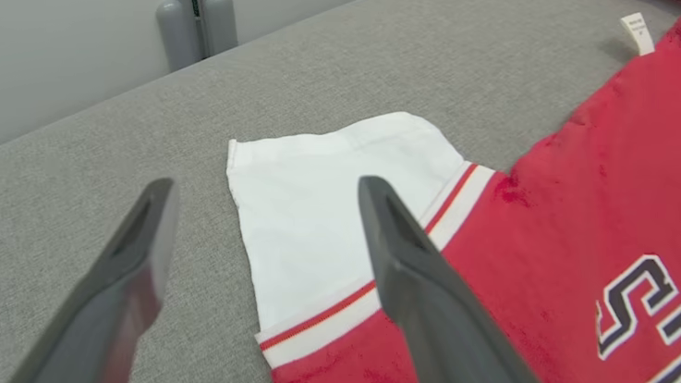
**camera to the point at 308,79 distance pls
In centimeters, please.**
32.5 cm

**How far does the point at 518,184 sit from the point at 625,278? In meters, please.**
0.068 m

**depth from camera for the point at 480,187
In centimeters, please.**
26.5 cm

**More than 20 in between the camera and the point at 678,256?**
nope

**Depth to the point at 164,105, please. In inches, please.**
12.2 in

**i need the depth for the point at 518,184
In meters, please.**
0.262 m

